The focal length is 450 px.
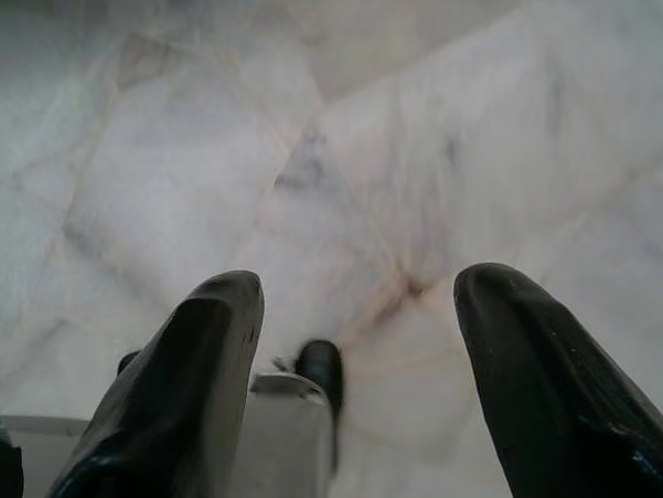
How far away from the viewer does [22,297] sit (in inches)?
26.60

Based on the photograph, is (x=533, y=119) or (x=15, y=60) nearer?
(x=533, y=119)

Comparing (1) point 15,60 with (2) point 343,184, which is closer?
(2) point 343,184

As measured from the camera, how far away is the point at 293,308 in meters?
0.65

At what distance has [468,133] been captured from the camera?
67.1 cm

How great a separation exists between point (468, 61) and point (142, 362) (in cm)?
72.9

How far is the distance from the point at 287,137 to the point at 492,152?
1.016 ft

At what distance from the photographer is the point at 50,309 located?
0.67 meters

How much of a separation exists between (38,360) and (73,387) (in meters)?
0.07

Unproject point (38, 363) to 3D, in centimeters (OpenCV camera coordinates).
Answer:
(-44.3, 17.3, 66.7)

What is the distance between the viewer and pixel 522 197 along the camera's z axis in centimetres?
66.1

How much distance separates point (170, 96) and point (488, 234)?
53.2cm

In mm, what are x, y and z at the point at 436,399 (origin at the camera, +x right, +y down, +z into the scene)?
(149, 213, 638)

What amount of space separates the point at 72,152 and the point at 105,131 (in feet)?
0.20

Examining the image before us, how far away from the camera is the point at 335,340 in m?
0.65

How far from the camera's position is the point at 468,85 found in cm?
67.8

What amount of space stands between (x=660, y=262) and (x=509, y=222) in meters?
0.23

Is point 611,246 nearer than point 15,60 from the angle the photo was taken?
Yes

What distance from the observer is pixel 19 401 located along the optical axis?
0.67 metres

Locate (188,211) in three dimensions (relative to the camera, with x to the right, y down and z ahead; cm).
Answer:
(-21.7, -5.7, 67.2)

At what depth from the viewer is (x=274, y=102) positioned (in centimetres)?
68.1
